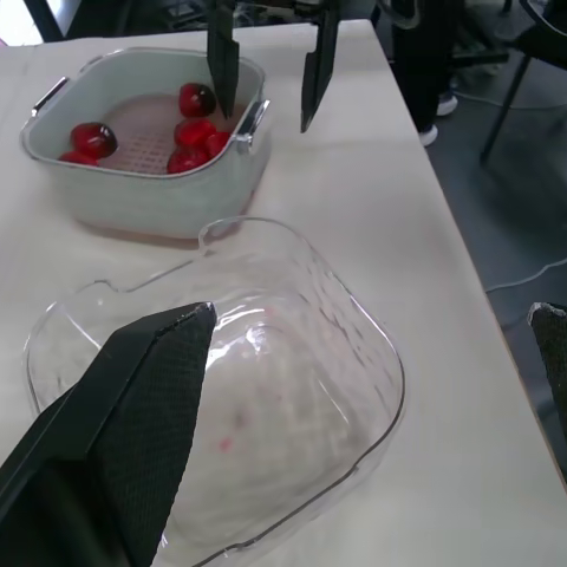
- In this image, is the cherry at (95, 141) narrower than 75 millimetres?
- yes
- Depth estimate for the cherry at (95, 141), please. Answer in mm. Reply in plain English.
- Looks like 350 millimetres.
